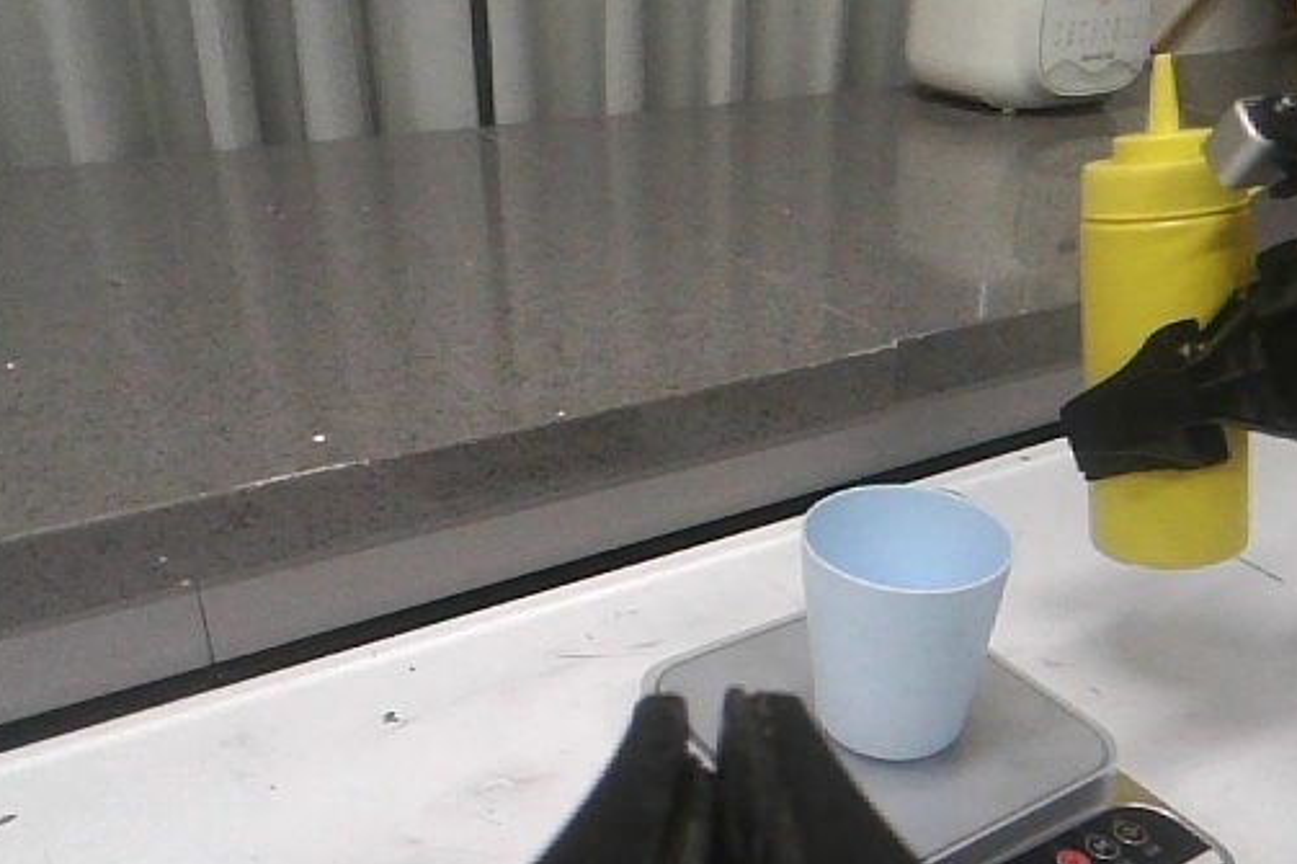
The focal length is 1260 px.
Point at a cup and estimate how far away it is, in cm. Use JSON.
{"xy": [906, 560], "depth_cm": 48.4}
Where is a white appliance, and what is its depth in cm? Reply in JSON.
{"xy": [1019, 19], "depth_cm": 119.7}
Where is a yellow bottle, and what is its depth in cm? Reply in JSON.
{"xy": [1164, 230], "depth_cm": 47.1}
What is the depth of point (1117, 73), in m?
1.258
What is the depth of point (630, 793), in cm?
10.1
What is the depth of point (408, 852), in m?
0.482
